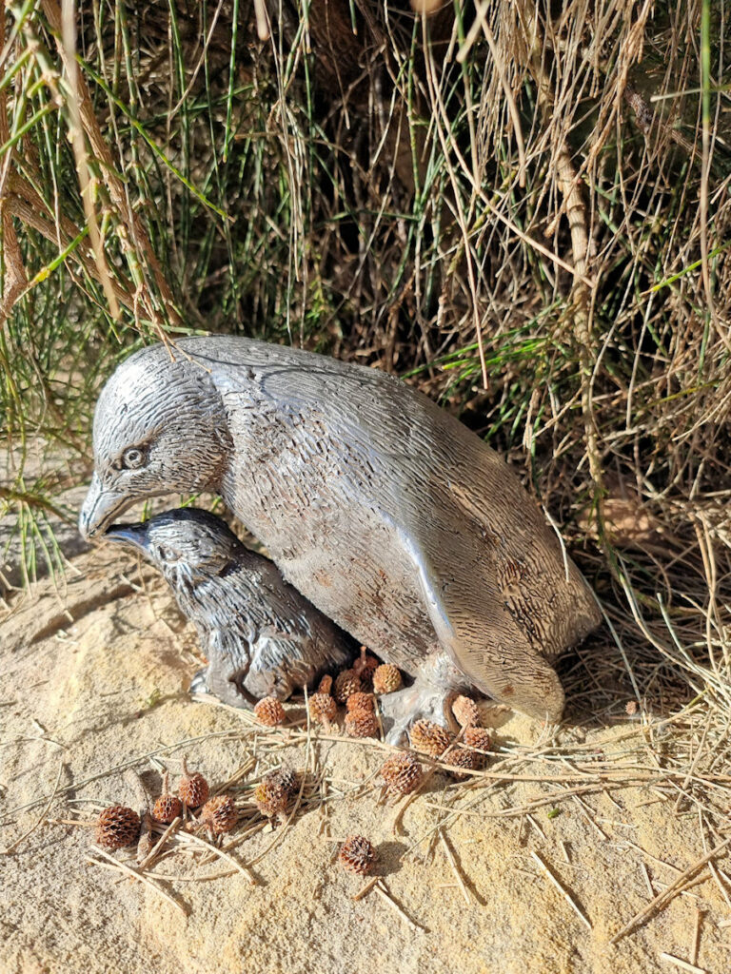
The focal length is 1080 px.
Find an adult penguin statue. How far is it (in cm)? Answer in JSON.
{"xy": [356, 512], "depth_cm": 48.9}
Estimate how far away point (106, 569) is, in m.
0.666
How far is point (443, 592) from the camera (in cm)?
47.7
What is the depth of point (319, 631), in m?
0.551
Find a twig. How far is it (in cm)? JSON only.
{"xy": [135, 877], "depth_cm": 47.1}
